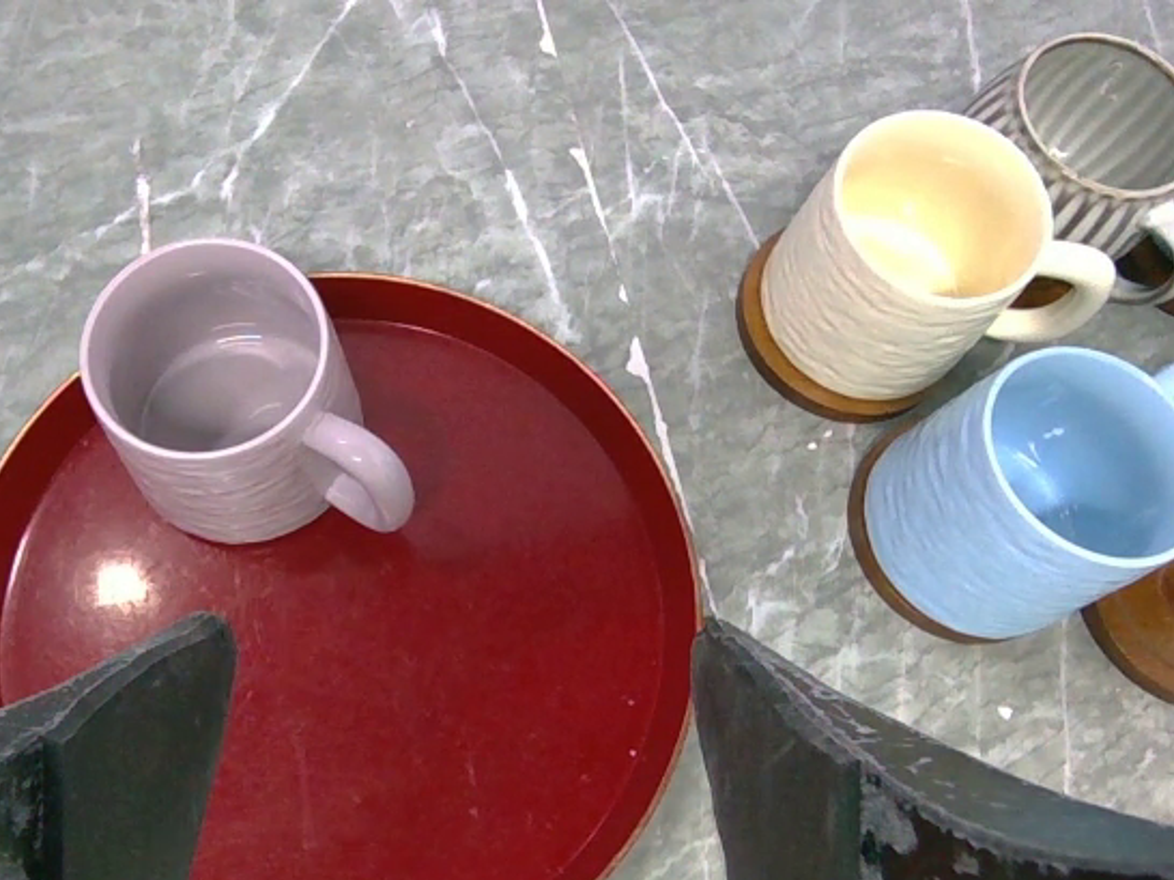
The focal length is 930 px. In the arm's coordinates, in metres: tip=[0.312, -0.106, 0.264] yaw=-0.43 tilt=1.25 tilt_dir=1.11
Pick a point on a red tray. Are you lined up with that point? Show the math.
Red tray: at (456, 721)
Spot straight below the gripper: (430, 774)
Error right in the image: about 0.011 m
Error up in the image: about 0.022 m
Image right, in the arm's axes = (cos(yaw), sin(yaw)) = (cos(-0.43), sin(-0.43)) = (0.909, -0.417)
Image up, in the arm's axes = (-sin(yaw), cos(yaw)) = (0.417, 0.909)
Move = error right * image right + error up * image up = 0.011 * (0.909, -0.417) + 0.022 * (0.417, 0.909) = (0.019, 0.015) m
Goal = tip + move = (0.312, -0.106) + (0.019, 0.015) = (0.331, -0.091) m
Distance to move = sqrt(0.019^2 + 0.015^2) = 0.024 m
Lined up (within 0.02 m)? 0.024 >= 0.02, so no
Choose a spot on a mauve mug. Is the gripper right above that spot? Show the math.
Mauve mug: at (216, 381)
Spot straight below the gripper: (430, 774)
Error right in the image: about -0.103 m
Error up in the image: about 0.170 m
Image right, in the arm's axes = (cos(yaw), sin(yaw)) = (cos(-0.43), sin(-0.43)) = (0.909, -0.417)
Image up, in the arm's axes = (-sin(yaw), cos(yaw)) = (0.417, 0.909)
Move = error right * image right + error up * image up = -0.103 * (0.909, -0.417) + 0.170 * (0.417, 0.909) = (-0.023, 0.197) m
Goal = tip + move = (0.312, -0.106) + (-0.023, 0.197) = (0.289, 0.091) m
Distance to move = sqrt((-0.023)^2 + 0.197^2) = 0.198 m
Lined up (within 0.02 m)? 0.198 >= 0.02, so no
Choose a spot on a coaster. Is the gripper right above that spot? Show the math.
Coaster: at (850, 409)
Spot straight below the gripper: (430, 774)
Error right in the image: about 0.190 m
Error up in the image: about 0.169 m
Image right, in the arm's axes = (cos(yaw), sin(yaw)) = (cos(-0.43), sin(-0.43)) = (0.909, -0.417)
Image up, in the arm's axes = (-sin(yaw), cos(yaw)) = (0.417, 0.909)
Move = error right * image right + error up * image up = 0.190 * (0.909, -0.417) + 0.169 * (0.417, 0.909) = (0.243, 0.074) m
Goal = tip + move = (0.312, -0.106) + (0.243, 0.074) = (0.555, -0.032) m
Distance to move = sqrt(0.243^2 + 0.074^2) = 0.254 m
Lined up (within 0.02 m)? 0.254 >= 0.02, so no
